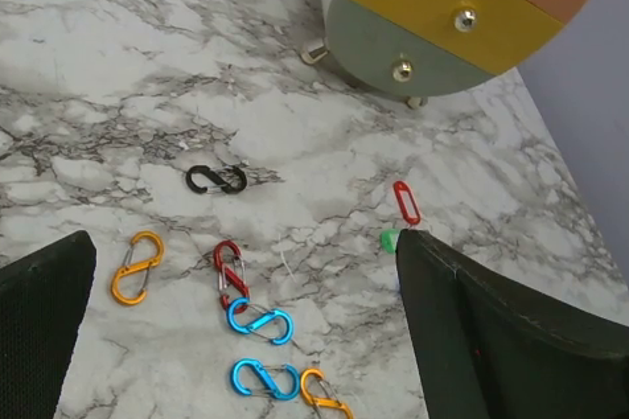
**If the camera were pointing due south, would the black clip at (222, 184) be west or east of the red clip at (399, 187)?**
east

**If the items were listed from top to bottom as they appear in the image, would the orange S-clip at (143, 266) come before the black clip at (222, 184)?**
no

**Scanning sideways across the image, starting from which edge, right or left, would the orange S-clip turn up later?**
right

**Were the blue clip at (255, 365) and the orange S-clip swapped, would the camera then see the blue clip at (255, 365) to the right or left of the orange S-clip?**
left

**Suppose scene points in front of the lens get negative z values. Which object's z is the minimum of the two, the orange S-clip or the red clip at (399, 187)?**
the red clip

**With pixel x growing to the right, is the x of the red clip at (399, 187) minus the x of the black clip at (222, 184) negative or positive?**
positive

